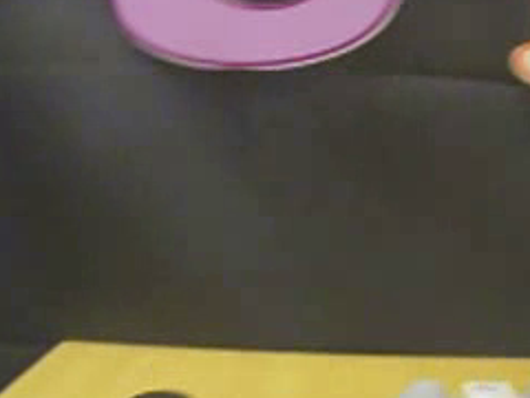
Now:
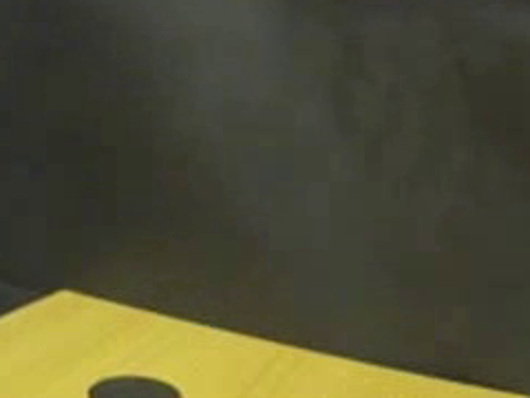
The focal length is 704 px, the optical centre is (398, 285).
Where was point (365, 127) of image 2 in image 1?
[265, 180]
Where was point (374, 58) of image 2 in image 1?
[260, 128]
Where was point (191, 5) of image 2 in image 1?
[111, 108]
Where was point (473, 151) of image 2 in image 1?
[348, 184]
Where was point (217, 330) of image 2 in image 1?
[197, 350]
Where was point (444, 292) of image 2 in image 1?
[351, 290]
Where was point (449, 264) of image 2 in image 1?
[349, 268]
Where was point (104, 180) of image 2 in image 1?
[73, 253]
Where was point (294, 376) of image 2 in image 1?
[258, 372]
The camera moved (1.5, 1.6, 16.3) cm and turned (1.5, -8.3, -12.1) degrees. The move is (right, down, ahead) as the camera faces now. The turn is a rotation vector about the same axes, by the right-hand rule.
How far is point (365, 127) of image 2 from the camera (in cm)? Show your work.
Same point in image 1: (265, 180)
Lens distortion: too large to triangulate
Depth ≈ 45.2 cm
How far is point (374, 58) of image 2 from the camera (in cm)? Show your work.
Same point in image 1: (260, 128)
Lens distortion: too large to triangulate
Depth ≈ 43.7 cm
